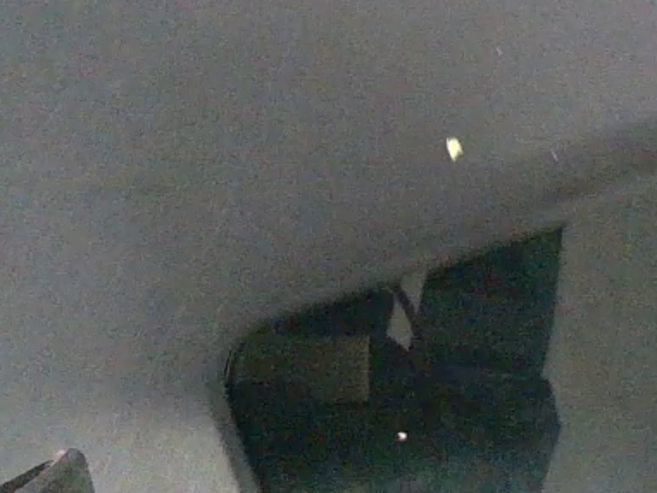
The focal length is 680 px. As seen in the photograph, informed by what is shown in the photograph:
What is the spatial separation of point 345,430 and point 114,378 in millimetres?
46

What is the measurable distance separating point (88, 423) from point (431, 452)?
0.07 meters

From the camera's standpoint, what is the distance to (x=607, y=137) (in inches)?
5.48

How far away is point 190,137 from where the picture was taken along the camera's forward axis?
135mm

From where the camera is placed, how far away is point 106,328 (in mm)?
133

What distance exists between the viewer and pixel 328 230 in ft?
0.45

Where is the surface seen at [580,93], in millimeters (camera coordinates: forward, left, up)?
(139, -53, 32)

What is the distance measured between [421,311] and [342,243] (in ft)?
0.07

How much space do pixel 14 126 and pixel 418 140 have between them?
0.253 feet

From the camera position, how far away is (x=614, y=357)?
0.453 feet

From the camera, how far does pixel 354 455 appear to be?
5.29 inches

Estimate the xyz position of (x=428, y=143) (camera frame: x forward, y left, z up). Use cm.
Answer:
(13.7, -2.0, 2.1)

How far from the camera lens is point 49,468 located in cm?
9.3

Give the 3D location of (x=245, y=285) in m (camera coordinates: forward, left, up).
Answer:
(0.135, 0.016, -0.008)

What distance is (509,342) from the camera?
136 millimetres

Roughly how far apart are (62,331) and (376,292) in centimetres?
6.0

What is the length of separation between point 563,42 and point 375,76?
41mm

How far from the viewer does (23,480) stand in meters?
0.09
